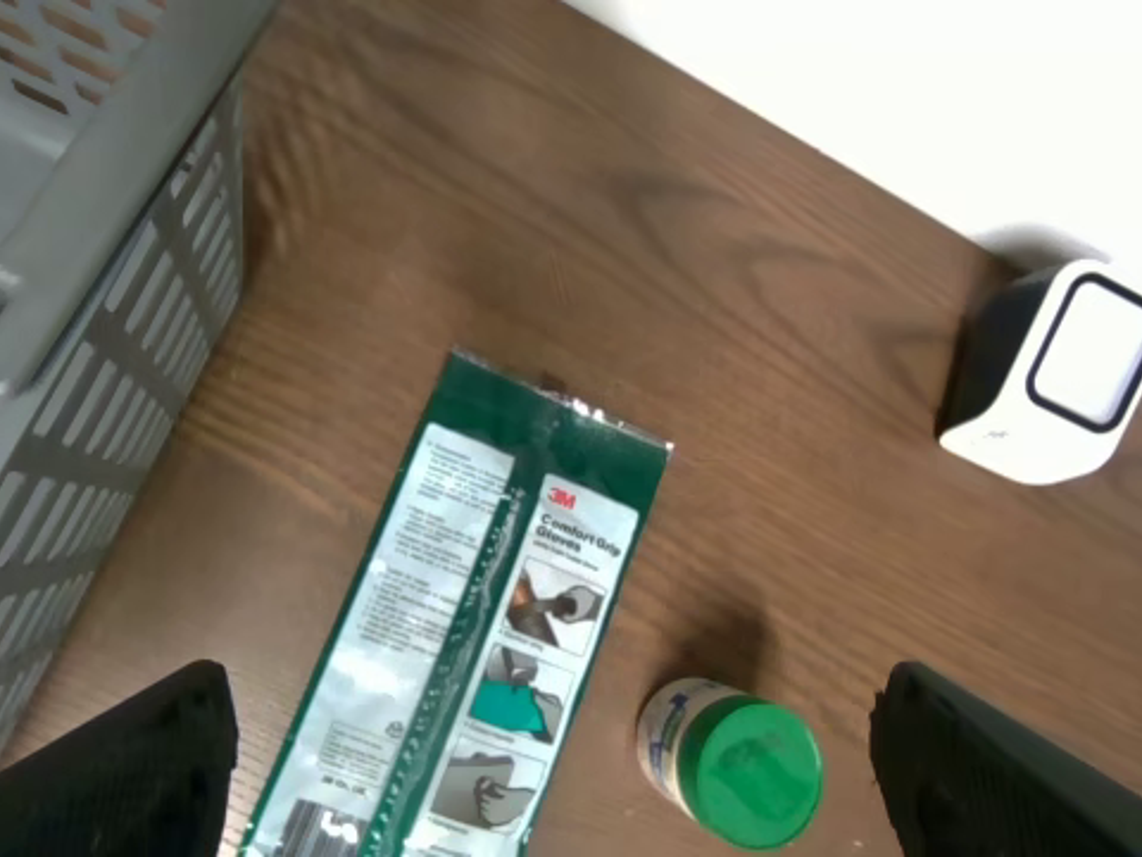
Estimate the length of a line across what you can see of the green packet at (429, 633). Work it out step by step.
True size ≈ 13.6 cm
Edges: (346, 600), (582, 695)
Apparent size = √((582 − 346)² + (695 − 600)²) = 254 px
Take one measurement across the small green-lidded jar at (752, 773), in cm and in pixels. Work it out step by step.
True size ≈ 9.6 cm
Edges: (638, 728), (820, 801)
Apparent size = √((820 − 638)² + (801 − 728)²) = 196 px
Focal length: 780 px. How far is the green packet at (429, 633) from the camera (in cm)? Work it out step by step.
Depth = focal length × true size / apparent size = 780 × 13.6 / 254 = 41.8 cm
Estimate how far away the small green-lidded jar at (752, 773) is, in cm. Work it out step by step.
Depth = focal length × true size / apparent size = 780 × 9.6 / 196 = 38.2 cm
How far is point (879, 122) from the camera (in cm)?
48.3
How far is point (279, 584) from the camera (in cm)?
39.7
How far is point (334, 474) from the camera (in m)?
0.412
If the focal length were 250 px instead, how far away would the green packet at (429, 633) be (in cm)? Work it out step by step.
Depth = focal length × true size / apparent size = 250 × 13.6 / 254 = 13.4 cm
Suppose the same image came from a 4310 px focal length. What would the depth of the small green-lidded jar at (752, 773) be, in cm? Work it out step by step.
Depth = focal length × true size / apparent size = 4310 × 9.6 / 196 = 211.1 cm
